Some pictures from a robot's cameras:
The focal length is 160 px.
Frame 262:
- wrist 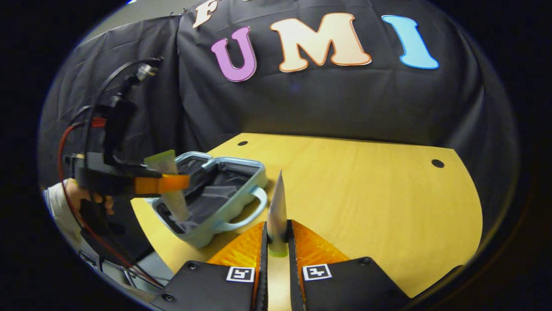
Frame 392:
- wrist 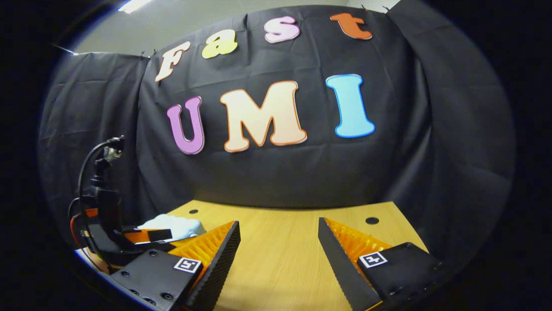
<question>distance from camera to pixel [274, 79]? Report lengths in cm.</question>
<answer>65.8cm</answer>
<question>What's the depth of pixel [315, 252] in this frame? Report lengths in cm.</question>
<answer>41.7cm</answer>
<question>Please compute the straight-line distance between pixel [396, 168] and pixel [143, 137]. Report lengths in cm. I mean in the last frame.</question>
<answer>155.1cm</answer>
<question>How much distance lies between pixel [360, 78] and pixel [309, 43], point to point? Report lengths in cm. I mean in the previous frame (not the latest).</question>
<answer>26.3cm</answer>
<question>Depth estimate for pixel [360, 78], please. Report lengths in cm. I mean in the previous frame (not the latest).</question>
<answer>49.4cm</answer>
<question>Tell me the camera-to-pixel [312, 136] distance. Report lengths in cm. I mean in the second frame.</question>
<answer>65.5cm</answer>
